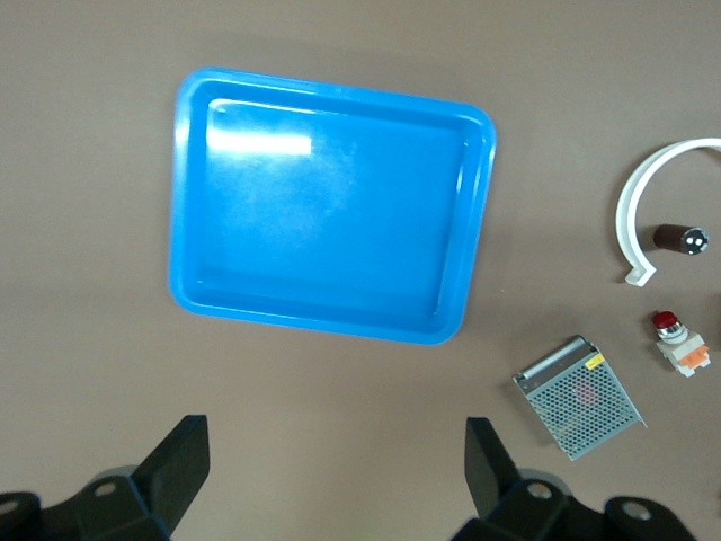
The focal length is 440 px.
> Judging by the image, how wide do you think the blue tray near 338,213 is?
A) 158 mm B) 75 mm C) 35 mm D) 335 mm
D) 335 mm
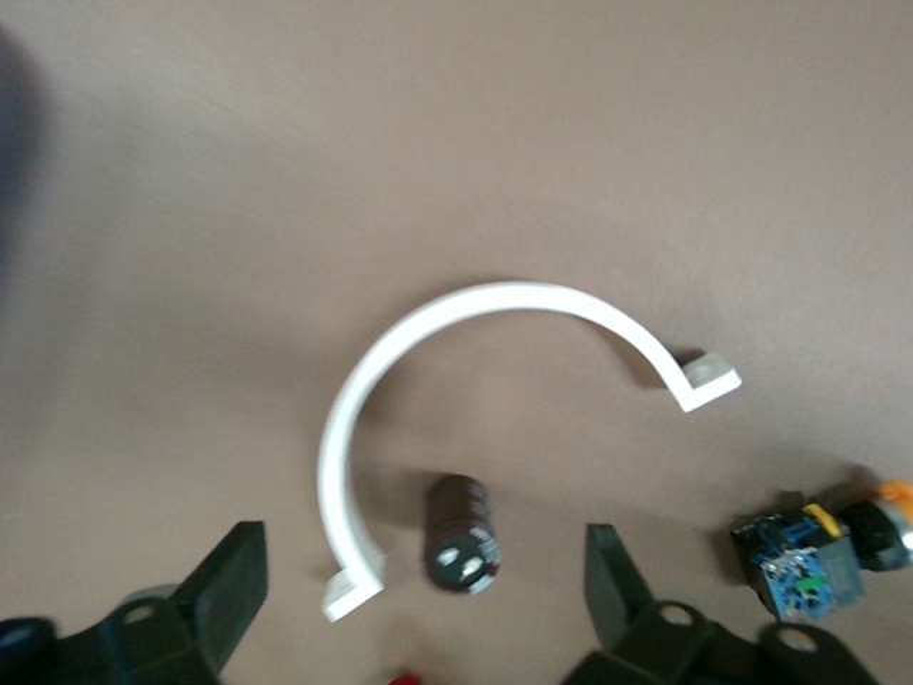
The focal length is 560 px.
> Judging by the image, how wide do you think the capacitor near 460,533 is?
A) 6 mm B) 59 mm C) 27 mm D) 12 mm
C) 27 mm
